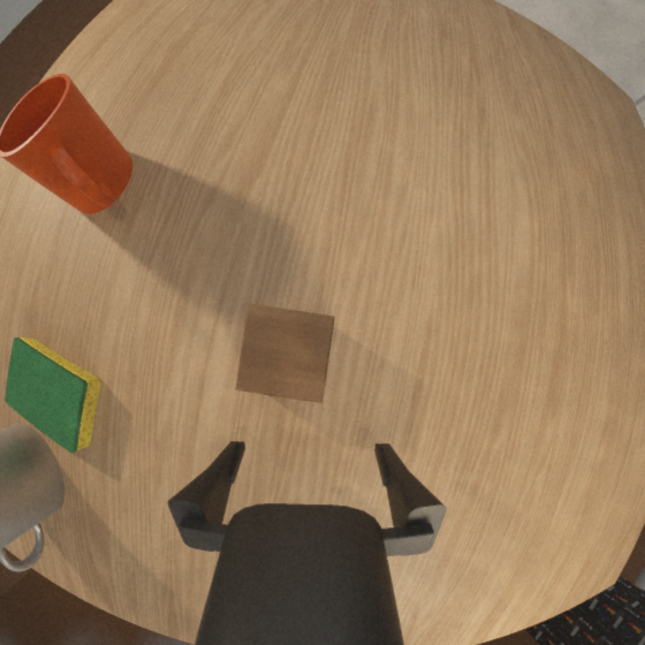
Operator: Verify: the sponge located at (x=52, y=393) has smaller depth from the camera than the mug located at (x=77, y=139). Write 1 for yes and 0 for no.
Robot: 0
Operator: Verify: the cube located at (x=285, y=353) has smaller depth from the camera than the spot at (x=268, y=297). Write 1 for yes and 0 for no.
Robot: 1
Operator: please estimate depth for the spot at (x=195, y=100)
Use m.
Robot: 0.219 m or so.
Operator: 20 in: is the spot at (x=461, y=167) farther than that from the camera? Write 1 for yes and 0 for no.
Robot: 0
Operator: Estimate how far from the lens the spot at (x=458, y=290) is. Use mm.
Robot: 225 mm, roughly.
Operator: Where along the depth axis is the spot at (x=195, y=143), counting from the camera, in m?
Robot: 0.216 m.
